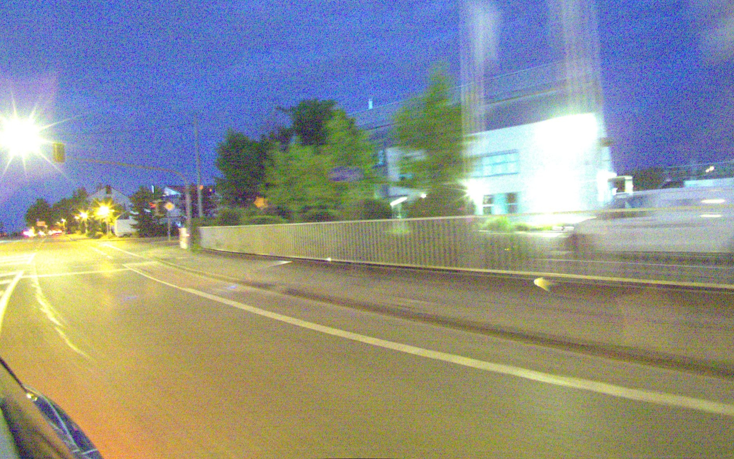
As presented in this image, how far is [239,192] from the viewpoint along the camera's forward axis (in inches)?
1054

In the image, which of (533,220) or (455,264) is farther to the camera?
(455,264)

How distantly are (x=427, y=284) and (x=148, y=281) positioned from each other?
9.20 metres

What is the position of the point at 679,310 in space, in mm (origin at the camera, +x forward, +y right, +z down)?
(5582, 4654, 1166)

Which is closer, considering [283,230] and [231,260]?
[283,230]

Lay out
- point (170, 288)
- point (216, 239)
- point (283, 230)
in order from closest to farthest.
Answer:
point (170, 288) → point (283, 230) → point (216, 239)

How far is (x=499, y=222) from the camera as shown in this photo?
8.07m

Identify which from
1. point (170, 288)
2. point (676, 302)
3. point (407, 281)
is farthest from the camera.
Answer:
point (170, 288)

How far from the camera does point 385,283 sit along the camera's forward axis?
924 centimetres

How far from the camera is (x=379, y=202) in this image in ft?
38.6

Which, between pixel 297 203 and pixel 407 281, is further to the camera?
pixel 297 203

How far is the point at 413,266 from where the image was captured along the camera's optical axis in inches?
376

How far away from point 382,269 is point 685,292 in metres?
6.19

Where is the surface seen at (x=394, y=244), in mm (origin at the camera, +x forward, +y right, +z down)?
(12096, 1062, 493)

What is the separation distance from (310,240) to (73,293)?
7.39 metres

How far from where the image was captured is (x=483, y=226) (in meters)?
8.13

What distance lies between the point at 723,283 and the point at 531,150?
27.1 m

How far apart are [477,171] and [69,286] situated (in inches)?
482

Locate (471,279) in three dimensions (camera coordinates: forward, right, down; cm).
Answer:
(831, 241, 108)

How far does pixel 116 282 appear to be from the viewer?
12209mm

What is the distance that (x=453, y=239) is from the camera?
980cm

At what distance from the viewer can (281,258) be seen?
578 inches

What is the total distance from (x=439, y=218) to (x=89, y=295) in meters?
8.72
